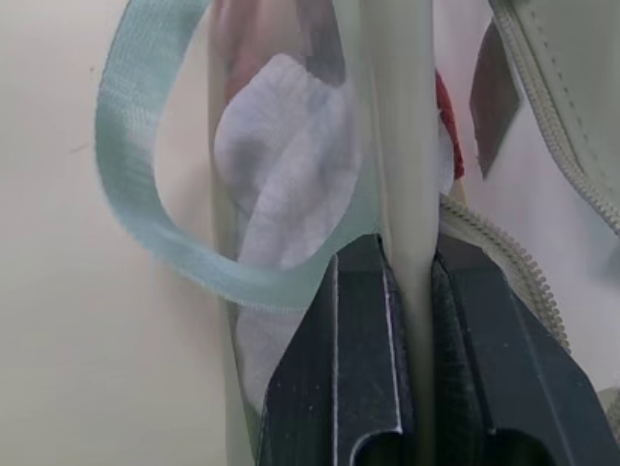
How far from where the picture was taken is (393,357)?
0.210 ft

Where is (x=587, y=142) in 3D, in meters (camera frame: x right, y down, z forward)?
(0.053, -0.017, 0.112)

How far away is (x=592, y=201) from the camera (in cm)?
10.4

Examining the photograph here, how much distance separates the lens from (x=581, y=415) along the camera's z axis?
5.9 cm

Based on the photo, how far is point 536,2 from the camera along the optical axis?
0.406 ft

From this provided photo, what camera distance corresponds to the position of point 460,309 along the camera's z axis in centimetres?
7.0

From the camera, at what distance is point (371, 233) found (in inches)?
3.44

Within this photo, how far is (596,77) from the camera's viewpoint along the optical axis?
11.9 cm

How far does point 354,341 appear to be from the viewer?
0.218 ft

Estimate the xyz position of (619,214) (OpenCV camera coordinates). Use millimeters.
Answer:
(54, -3, 101)

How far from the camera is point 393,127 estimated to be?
0.289 feet

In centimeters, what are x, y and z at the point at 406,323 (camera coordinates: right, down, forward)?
(1.2, 1.2, 7.7)
